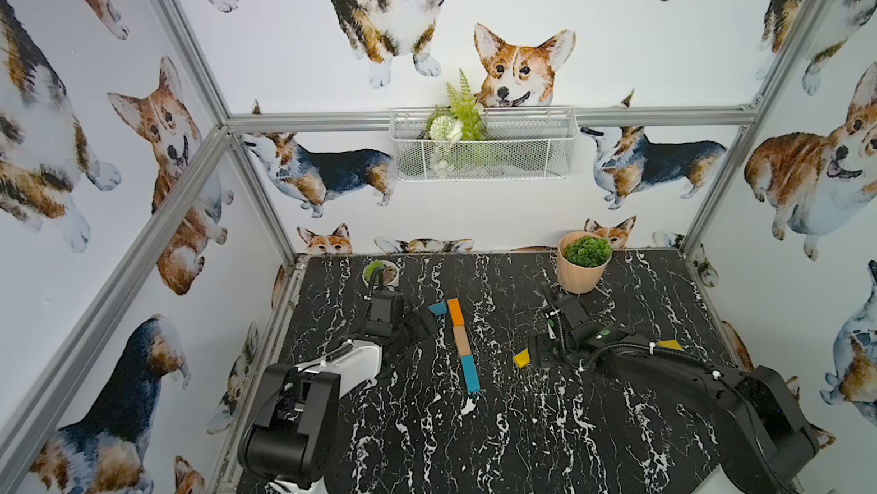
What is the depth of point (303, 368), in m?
0.532
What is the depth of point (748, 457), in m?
0.461
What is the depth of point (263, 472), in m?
0.493
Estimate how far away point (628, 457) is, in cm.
86.4
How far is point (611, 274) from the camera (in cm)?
119.5
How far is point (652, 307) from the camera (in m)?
1.119
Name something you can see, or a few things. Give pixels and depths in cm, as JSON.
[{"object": "long teal block", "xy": [474, 385], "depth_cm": 96.2}, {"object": "terracotta plant pot", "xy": [582, 258], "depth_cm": 107.7}]
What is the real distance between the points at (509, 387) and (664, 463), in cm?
35.2
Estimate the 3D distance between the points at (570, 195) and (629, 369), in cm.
64.9
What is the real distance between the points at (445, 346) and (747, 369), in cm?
75.0
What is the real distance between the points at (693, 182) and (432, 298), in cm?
76.5
